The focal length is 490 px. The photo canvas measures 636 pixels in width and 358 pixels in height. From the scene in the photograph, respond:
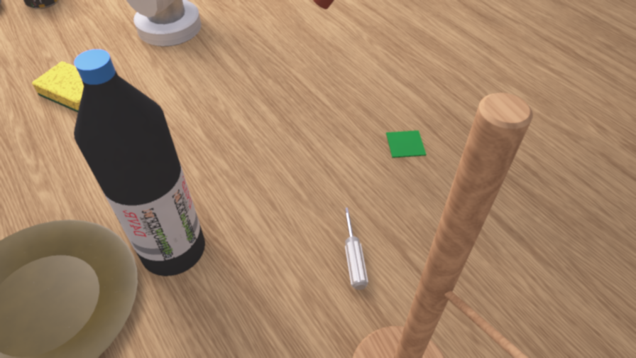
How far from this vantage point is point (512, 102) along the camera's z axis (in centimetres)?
24.4

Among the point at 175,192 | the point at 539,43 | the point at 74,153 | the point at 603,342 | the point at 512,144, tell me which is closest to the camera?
the point at 512,144

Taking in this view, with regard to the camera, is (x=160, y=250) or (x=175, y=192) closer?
(x=175, y=192)

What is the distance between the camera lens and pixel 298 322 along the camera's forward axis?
60.0 cm

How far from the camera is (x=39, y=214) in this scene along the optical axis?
2.307 feet

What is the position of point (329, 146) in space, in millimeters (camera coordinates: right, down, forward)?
(19, -52, 789)

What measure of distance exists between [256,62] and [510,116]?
75.0 centimetres

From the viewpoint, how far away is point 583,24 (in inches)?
39.88

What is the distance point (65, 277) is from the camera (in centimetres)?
63.4

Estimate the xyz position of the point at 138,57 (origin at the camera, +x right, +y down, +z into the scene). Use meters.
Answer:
(-0.347, -0.235, 0.940)

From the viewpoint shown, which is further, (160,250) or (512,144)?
(160,250)

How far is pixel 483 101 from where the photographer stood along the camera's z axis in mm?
245

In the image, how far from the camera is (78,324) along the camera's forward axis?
0.594m

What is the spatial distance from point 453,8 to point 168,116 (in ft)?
2.113

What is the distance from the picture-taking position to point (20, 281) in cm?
63.0

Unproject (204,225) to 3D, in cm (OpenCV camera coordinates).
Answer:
(-16.1, 6.6, 69.1)

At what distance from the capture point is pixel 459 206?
0.290 meters

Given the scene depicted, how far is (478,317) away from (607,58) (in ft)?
2.681

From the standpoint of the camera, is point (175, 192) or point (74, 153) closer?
point (175, 192)

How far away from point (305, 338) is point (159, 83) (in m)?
0.549

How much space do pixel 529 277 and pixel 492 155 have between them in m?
0.455

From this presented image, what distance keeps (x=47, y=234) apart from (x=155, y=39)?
0.448m

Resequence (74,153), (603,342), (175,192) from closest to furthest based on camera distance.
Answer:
(175,192)
(603,342)
(74,153)
